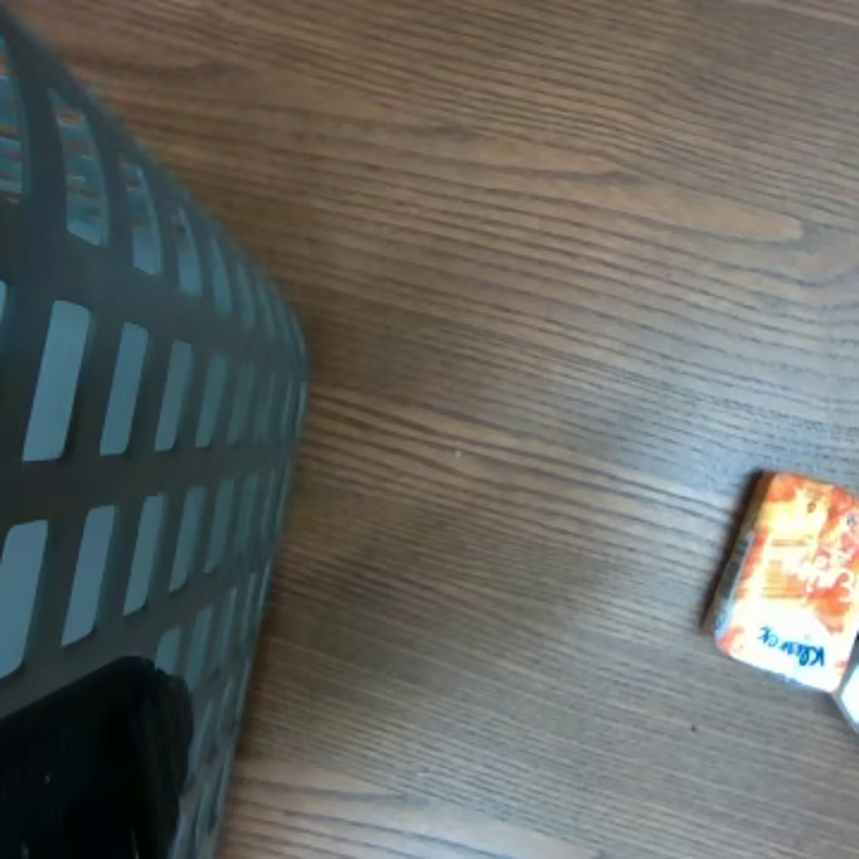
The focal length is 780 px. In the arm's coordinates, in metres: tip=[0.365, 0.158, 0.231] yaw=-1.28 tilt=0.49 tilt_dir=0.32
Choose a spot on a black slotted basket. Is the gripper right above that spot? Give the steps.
Black slotted basket: pixel (44, 437)
Where the gripper would land: (547, 530)
Gap right in the picture: about -0.083 m
Gap up in the picture: about 0.033 m
Picture right, in the arm's axes = (cos(yaw), sin(yaw)) = (cos(-1.28), sin(-1.28)) = (0.287, -0.958)
Picture up, in the arm's axes = (-sin(yaw), cos(yaw)) = (0.958, 0.287)
Move = gap right * picture right + gap up * picture up = -0.083 * (0.287, -0.958) + 0.033 * (0.958, 0.287) = (0.008, 0.089) m
New position = tip + move = (0.365, 0.158) + (0.008, 0.089) = (0.373, 0.247) m
Distance to move = sqrt(0.008^2 + 0.089^2) = 0.089 m
Lined up (within 0.02 m)? 0.089 >= 0.02, so no
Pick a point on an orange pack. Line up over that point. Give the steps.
Orange pack: pixel (817, 538)
Where the gripper would land: (547, 530)
Gap right in the picture: about 0.107 m
Gap up in the picture: about 0.000 m
Picture right, in the arm's axes = (cos(yaw), sin(yaw)) = (cos(-1.28), sin(-1.28)) = (0.287, -0.958)
Picture up, in the arm's axes = (-sin(yaw), cos(yaw)) = (0.958, 0.287)
Move = gap right * picture right + gap up * picture up = 0.107 * (0.287, -0.958) + 0.000 * (0.958, 0.287) = (0.031, -0.103) m
New position = tip + move = (0.365, 0.158) + (0.031, -0.103) = (0.396, 0.055) m
Distance to move = sqrt(0.031^2 + (-0.103)^2) = 0.108 m
Lined up before the move (within 0.02 m)? 0.108 >= 0.02, so no
